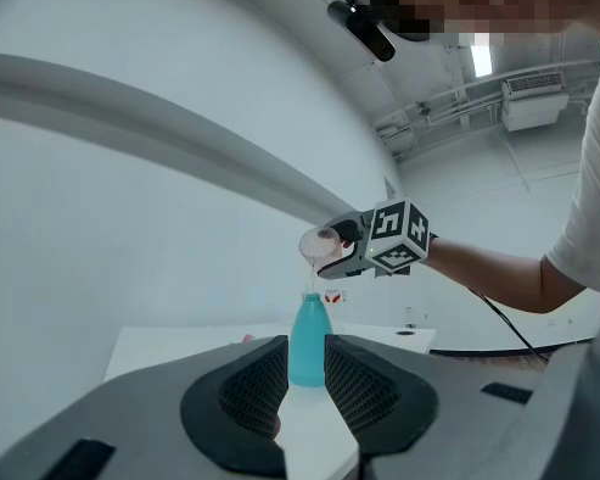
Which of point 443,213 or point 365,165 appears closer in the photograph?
point 365,165

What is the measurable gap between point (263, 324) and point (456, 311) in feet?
7.934

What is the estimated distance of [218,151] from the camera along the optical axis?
2.446 feet

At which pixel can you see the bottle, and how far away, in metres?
[307,344], 0.255 metres

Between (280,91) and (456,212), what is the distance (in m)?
2.579

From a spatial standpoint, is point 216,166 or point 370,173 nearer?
point 216,166

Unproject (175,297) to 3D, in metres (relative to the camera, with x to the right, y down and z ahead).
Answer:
(-0.431, 0.197, 0.553)

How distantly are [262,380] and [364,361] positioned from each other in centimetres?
5.5

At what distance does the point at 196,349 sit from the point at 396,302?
210.1 cm

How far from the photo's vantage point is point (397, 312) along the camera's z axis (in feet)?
6.192

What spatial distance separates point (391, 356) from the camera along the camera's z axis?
0.250 ft

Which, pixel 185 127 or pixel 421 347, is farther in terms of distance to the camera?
pixel 185 127

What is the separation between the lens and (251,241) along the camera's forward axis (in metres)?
0.816

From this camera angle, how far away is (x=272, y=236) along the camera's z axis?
0.904 meters

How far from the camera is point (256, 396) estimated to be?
3.02 inches

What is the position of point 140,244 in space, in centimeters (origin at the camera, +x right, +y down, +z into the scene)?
(-52.8, 0.9, 50.3)

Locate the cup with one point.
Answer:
[320,247]

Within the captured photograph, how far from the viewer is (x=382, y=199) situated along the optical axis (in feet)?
5.871

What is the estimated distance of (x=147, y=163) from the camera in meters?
0.546
